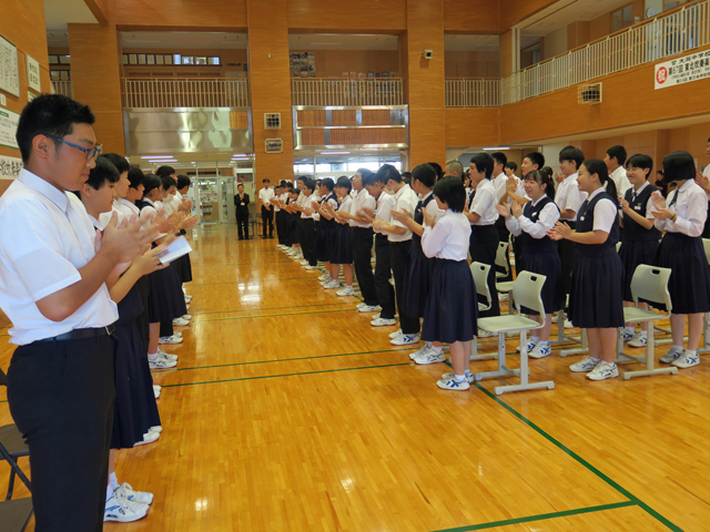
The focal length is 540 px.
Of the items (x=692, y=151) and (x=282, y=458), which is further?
(x=692, y=151)

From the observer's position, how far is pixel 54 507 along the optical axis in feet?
5.32

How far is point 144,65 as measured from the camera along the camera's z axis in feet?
62.7

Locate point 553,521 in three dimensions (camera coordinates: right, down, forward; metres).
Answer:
(0.90, 1.16, 2.43)

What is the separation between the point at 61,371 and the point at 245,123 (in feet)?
52.1

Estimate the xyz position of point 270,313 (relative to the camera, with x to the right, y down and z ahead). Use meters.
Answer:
(-1.09, 0.61, 6.90)

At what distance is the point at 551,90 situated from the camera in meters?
15.2

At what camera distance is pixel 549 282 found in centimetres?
462

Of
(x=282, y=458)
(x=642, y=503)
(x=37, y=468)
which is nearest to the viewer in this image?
(x=37, y=468)

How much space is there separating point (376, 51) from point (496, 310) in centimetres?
1756

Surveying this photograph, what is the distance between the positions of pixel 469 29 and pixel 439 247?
15.8m

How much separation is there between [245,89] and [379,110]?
4.37m

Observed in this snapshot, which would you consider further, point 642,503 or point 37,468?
point 642,503

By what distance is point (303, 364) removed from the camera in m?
4.88

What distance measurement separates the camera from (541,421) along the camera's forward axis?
11.5ft

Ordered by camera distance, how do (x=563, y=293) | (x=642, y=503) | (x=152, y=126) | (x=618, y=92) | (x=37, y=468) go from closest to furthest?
(x=37, y=468) < (x=642, y=503) < (x=563, y=293) < (x=618, y=92) < (x=152, y=126)

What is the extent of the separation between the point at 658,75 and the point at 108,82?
14.2m

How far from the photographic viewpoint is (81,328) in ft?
5.51

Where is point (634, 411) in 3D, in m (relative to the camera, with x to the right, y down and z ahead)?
(1.85, 0.97, 3.57)

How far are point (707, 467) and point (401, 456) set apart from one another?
63.8 inches

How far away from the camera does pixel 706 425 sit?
3.34 m

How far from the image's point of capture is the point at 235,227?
2145cm

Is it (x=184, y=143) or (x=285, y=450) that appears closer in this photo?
(x=285, y=450)
